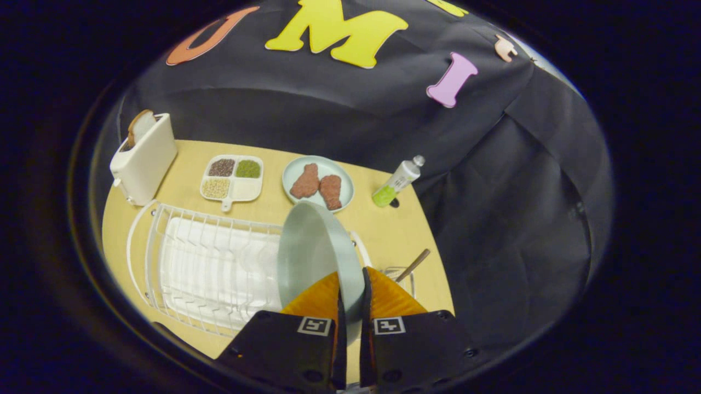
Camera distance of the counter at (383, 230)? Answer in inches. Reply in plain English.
Measured from the camera, the counter at (383, 230) is 19.1 in away.
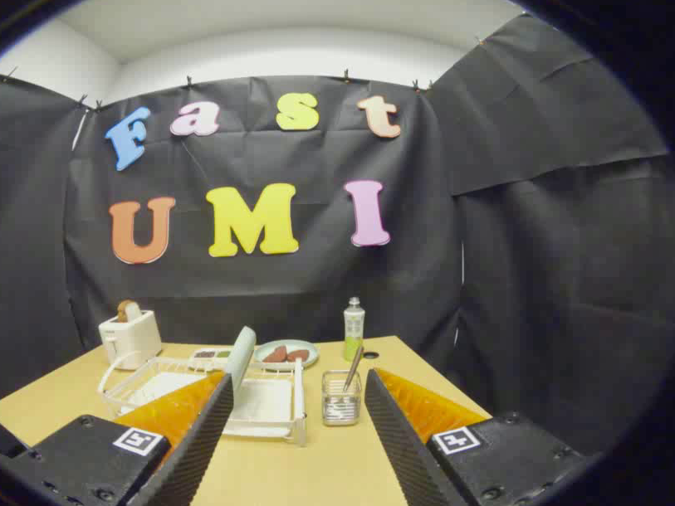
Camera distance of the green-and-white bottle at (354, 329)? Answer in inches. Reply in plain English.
Measured from the camera, the green-and-white bottle at (354, 329) is 28.6 in away.
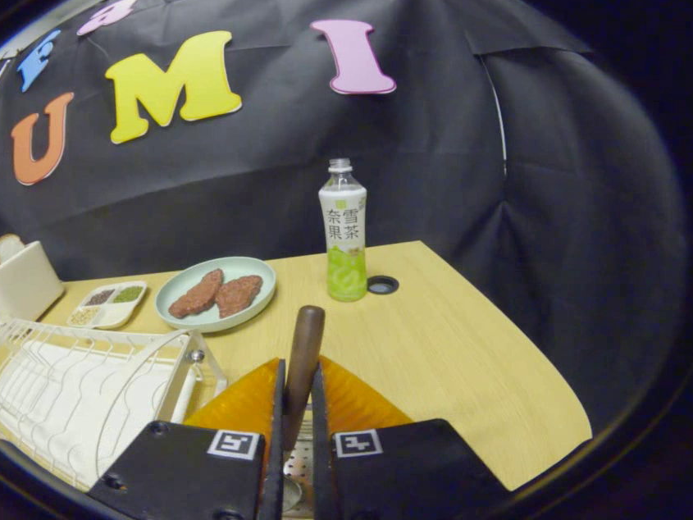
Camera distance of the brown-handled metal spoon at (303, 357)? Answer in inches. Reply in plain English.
Measured from the camera, the brown-handled metal spoon at (303, 357) is 4.6 in away.
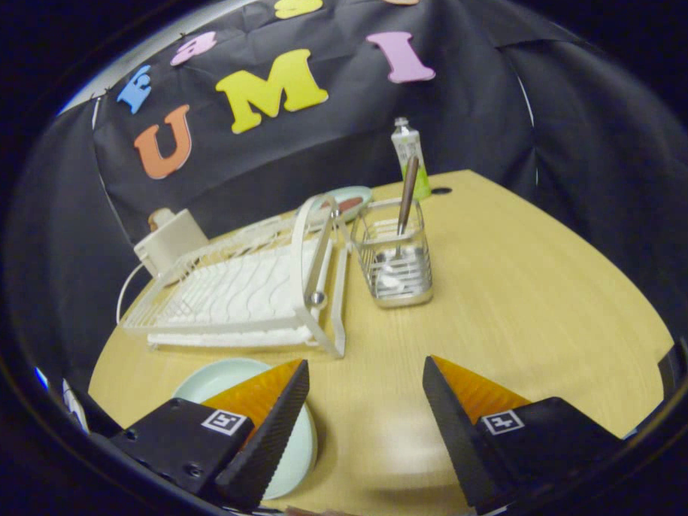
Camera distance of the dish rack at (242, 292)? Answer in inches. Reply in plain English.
Measured from the camera, the dish rack at (242, 292) is 15.2 in away.
